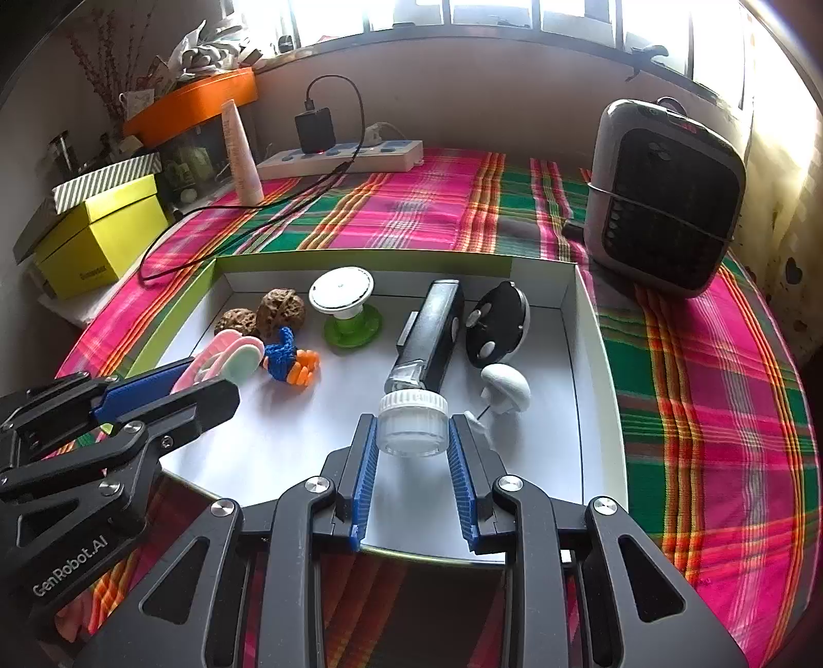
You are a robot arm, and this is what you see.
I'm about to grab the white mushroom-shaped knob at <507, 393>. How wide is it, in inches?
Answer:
Approximately 0.8 inches.
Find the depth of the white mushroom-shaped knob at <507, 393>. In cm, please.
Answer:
I'd estimate 12.3 centimetres.
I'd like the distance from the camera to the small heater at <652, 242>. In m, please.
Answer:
Depth: 0.159 metres.
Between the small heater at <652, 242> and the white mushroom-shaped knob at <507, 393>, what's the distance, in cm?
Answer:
Just about 15.8 centimetres.
